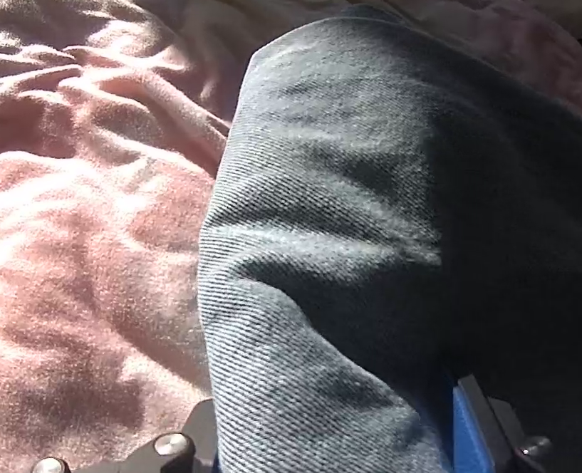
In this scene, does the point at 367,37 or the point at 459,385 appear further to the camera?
the point at 367,37

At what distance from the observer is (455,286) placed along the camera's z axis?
11.1 centimetres

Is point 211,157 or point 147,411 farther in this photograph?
point 211,157

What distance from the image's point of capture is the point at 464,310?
113mm

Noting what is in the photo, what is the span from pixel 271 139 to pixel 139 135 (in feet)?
0.367

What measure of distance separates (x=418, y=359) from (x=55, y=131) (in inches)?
7.93

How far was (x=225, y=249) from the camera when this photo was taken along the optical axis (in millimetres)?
114

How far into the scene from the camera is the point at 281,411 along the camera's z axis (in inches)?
3.22

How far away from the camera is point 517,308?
0.394ft

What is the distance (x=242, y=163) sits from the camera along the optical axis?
129mm

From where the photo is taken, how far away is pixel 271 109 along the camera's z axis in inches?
5.57

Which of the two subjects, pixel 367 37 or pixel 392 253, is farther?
pixel 367 37

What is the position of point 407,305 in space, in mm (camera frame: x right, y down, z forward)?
(29, 17, 106)

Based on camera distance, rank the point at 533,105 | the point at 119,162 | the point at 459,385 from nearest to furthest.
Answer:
the point at 459,385, the point at 533,105, the point at 119,162

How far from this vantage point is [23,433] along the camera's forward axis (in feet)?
0.412

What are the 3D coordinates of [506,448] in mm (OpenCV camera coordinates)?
(40, 41, 68)

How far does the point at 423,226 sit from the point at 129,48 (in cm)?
21.9

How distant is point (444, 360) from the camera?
4.35 inches

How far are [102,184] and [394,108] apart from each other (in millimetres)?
135

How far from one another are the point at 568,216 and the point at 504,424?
9.7 centimetres

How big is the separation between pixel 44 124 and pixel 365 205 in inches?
7.11

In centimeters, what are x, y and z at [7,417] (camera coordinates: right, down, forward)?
(-10.7, 6.4, 12.5)

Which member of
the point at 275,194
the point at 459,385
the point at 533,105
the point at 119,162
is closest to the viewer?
the point at 459,385
